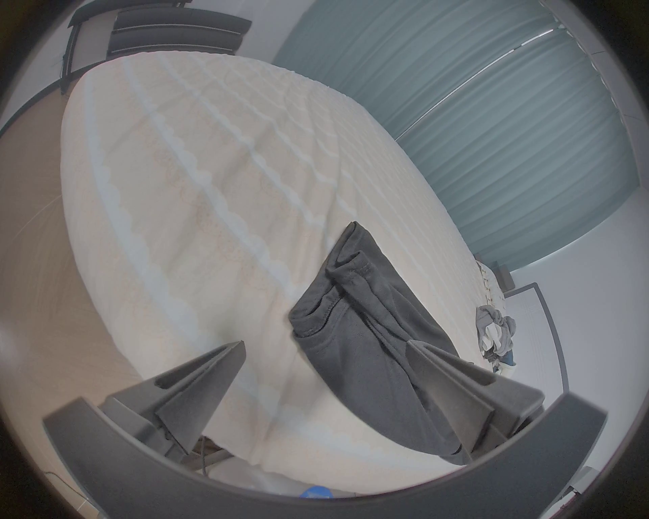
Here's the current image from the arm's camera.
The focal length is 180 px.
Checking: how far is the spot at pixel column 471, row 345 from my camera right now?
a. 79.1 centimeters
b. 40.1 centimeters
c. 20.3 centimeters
b

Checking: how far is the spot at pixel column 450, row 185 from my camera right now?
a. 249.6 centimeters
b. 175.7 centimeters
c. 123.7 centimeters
c

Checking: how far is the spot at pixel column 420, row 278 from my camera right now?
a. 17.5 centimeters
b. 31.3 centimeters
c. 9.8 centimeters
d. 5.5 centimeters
b

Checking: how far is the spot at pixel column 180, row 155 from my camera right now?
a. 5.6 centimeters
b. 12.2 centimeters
b

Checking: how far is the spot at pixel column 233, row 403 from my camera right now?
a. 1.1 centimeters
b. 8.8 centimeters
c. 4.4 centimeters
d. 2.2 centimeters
b

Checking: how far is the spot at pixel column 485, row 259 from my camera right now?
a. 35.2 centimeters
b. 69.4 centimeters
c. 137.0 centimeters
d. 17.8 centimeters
c

